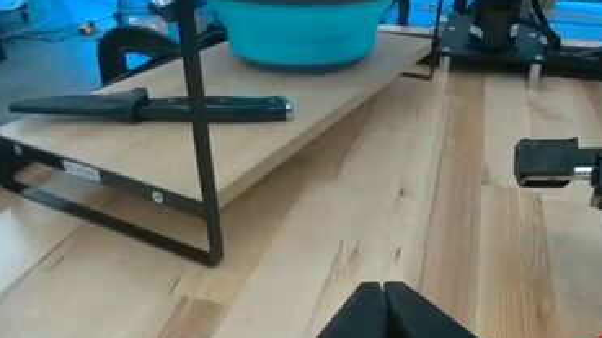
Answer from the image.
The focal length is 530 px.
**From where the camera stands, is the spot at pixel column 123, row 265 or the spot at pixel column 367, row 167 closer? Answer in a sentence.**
The spot at pixel column 123, row 265 is the nearer one.

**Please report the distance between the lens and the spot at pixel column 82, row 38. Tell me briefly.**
Roughly 402.0 cm from the viewpoint.

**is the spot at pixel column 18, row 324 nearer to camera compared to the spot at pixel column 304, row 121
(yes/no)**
yes

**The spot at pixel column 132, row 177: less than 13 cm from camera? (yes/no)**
no

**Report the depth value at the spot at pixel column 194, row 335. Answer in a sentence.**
The depth is 27.4 cm.

